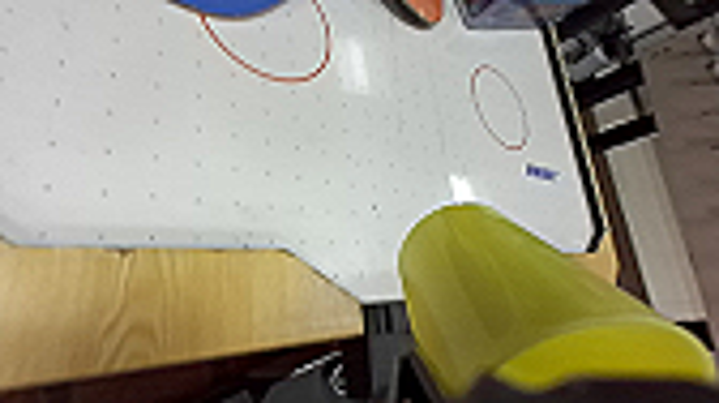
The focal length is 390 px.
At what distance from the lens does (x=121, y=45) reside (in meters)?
0.255

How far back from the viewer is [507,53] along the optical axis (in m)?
0.593

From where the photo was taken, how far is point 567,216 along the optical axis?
559 mm

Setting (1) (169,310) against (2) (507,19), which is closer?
(1) (169,310)

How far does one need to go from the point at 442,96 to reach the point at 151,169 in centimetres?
32.9

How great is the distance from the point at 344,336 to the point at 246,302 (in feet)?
0.252

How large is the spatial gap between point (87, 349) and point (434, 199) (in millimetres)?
304

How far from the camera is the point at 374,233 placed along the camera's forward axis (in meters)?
0.337

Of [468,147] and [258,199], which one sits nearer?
[258,199]

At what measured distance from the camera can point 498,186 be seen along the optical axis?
474mm

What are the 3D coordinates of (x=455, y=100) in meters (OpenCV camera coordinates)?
(0.117, -0.123, 0.471)

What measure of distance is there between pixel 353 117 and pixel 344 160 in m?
0.047

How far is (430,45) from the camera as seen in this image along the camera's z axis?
47.0 centimetres

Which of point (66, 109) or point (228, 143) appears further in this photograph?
point (228, 143)

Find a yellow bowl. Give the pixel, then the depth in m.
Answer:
(515, 306), 0.097 m

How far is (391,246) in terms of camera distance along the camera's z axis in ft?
1.127

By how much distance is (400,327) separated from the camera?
28.8cm

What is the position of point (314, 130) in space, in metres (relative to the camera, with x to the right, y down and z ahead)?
(-0.038, -0.060, 0.330)
